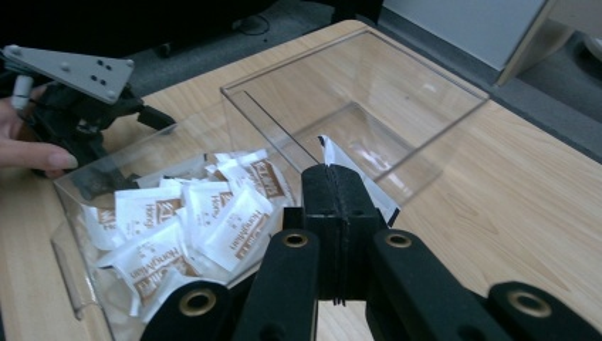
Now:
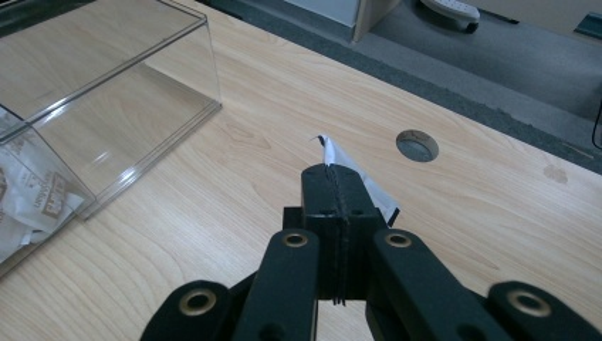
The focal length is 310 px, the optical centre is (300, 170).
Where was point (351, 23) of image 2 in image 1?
[500, 66]
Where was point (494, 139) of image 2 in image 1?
out of view
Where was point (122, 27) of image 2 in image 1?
[358, 75]
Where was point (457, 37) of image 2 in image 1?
out of view
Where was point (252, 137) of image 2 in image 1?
[476, 215]
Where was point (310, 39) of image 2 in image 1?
hidden
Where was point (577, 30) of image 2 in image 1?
out of view
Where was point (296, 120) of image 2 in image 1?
[522, 205]
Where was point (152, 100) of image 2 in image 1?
[416, 170]
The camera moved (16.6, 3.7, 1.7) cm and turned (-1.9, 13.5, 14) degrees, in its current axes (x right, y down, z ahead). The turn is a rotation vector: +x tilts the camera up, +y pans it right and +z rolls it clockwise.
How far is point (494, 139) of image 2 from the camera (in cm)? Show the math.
Same point in image 1: out of view, so can't triangulate
Estimated depth ~ 37.2 cm
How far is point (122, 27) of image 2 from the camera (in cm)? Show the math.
Same point in image 1: (358, 75)
Lens distortion: small
Without the rotation = (358, 75) rotated by (1.9, -13.5, -14) degrees = (259, 62)
Shift in x = 259 - 122 = 137 px
Pixels from centre = 259 - 300 = -41 px
Depth = (focal length * move right - pixels from centre * move ahead) / shift = (310 * 16.6 - (-41) * 1.7) / 137 = (5146 - (-69.7)) / 137 = 5215.7 / 137 = 38.1 cm
